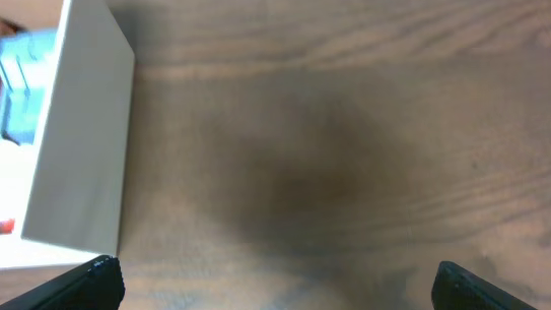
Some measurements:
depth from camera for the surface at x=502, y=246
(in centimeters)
24.7 cm
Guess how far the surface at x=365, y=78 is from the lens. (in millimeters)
303 mm
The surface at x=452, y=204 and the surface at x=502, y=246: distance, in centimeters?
4.6 cm
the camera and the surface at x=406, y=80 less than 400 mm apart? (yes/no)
yes
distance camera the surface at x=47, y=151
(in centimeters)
16.7 cm
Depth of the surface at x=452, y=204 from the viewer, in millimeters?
259 mm
